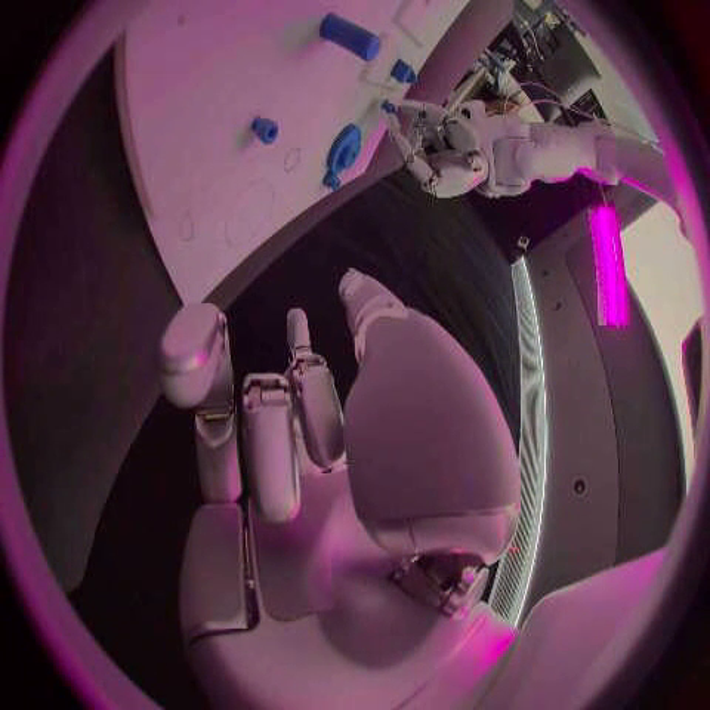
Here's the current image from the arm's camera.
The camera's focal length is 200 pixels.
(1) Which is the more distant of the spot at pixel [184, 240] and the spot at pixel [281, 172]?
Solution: The spot at pixel [281, 172]
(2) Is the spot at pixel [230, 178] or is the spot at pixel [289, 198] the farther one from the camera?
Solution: The spot at pixel [289, 198]
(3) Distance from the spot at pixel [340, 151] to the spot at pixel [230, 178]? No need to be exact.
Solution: 0.16 meters
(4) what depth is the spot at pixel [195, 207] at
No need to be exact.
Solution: 0.10 meters
